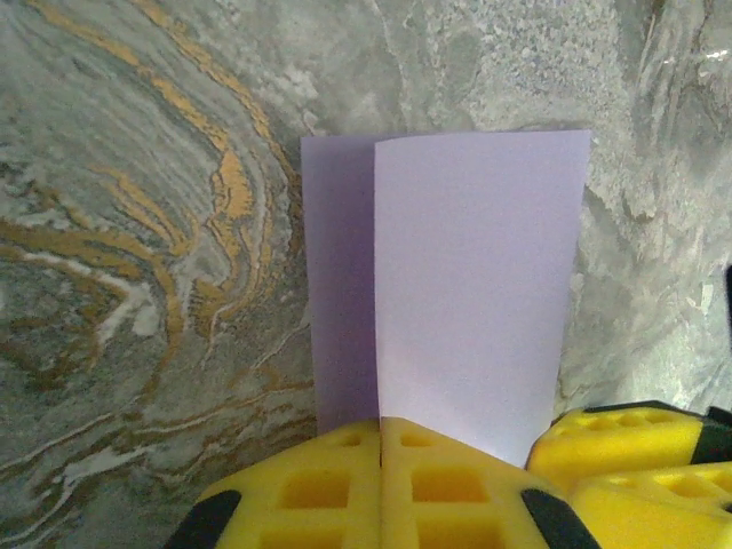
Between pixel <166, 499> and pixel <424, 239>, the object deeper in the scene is pixel <424, 239>.
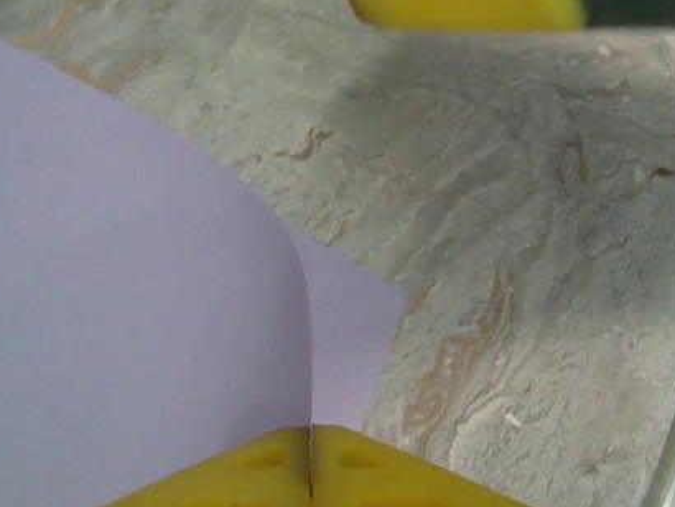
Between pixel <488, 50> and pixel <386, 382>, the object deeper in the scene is pixel <488, 50>.
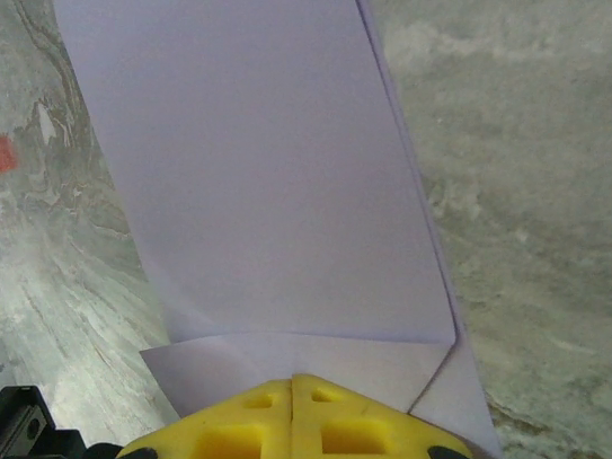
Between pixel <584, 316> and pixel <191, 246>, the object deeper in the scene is pixel <191, 246>.
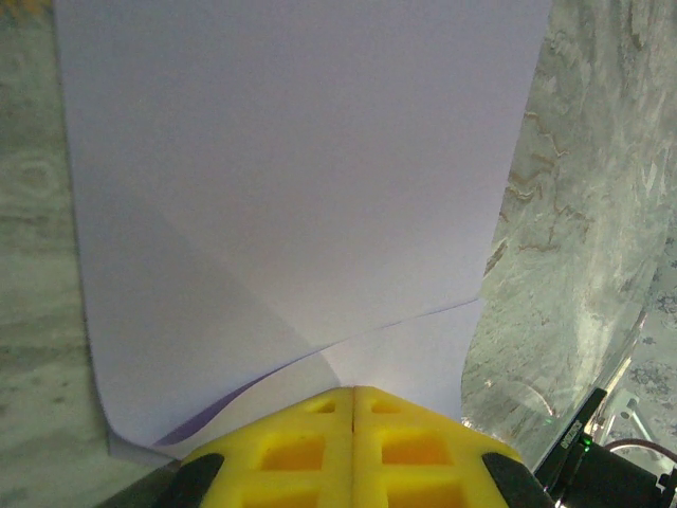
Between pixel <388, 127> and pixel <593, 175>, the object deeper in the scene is pixel <593, 175>.
